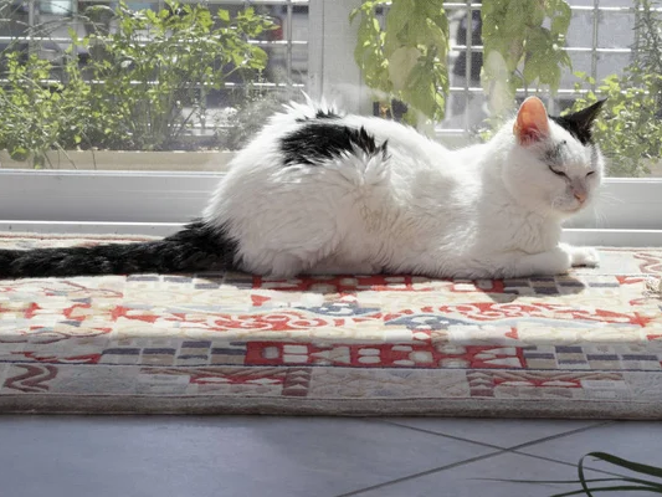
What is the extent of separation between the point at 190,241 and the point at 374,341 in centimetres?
87

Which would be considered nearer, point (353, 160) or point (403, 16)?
point (353, 160)

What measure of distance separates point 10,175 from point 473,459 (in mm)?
2374

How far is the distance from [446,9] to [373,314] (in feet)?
4.58

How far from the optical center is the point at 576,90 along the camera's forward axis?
3447 mm

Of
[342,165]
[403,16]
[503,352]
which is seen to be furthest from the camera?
[403,16]

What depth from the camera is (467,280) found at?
279cm

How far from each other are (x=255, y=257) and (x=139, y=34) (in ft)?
3.46

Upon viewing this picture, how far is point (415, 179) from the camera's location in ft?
9.38

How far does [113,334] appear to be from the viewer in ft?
7.04

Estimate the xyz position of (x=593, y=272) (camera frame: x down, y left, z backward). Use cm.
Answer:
(7, -74, -292)

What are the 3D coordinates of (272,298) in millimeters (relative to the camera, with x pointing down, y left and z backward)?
(126, 146, -2559)

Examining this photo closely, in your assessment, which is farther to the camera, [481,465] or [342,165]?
[342,165]

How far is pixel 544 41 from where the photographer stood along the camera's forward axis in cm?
335

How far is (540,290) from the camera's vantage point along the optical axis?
267cm

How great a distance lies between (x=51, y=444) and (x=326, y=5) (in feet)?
7.10

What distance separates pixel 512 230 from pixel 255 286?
0.71 meters

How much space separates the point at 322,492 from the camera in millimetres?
1442

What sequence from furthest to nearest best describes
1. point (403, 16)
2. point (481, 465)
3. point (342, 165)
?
point (403, 16)
point (342, 165)
point (481, 465)

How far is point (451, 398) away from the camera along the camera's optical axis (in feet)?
5.82

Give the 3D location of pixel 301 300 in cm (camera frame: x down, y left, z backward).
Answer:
(13, 7, -255)

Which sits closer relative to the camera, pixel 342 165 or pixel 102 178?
pixel 342 165

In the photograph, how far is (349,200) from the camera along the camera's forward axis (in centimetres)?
275
